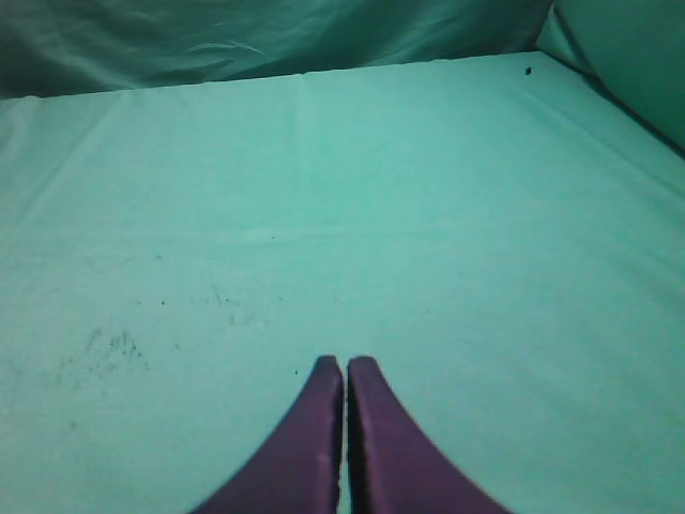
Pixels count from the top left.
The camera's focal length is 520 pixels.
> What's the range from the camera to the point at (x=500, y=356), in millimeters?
It's about 295 millimeters away.
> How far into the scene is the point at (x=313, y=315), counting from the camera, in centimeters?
Depth: 33.5 centimeters.
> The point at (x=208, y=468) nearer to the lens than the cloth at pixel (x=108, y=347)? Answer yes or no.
yes
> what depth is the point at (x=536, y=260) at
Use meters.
Roughly 0.353 meters from the viewpoint.
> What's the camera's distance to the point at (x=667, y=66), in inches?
That's 17.0 inches.
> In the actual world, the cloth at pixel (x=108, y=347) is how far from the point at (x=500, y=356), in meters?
0.237 meters or so.
